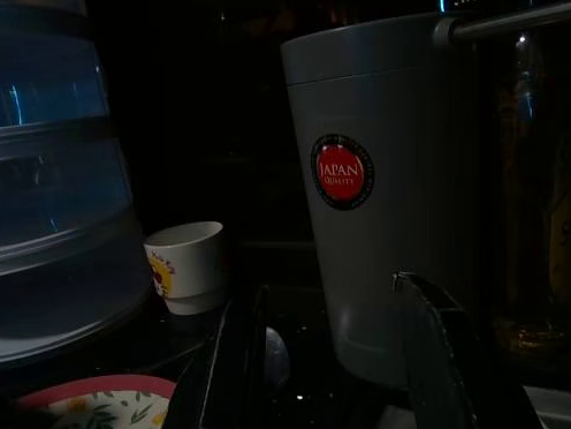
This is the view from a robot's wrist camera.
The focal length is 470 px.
Tell me the distance from the viewpoint to the spot at pixel column 355, row 196. [millimetres] Return JSON.
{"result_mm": 286}
Which of the two, the spot at pixel column 301, row 311 or the spot at pixel column 408, row 249, is further from the camera? Return JSON.
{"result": "spot at pixel column 301, row 311"}
How far does the spot at pixel column 301, row 311 sit from the spot at pixel column 408, row 249 (millimetres)? Return JSON.
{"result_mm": 192}
